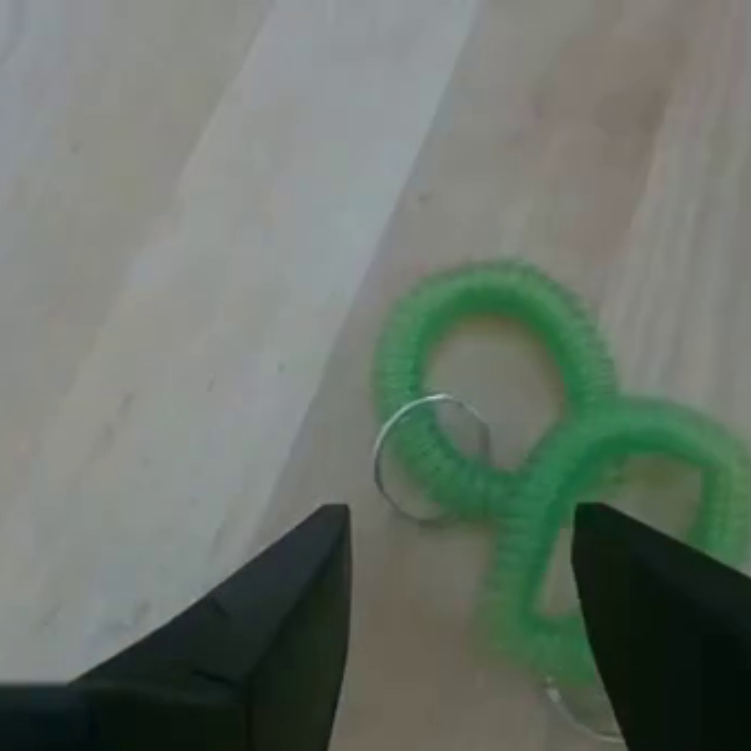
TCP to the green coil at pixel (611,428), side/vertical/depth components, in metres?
0.031 m right / 0.006 m up / 0.027 m forward
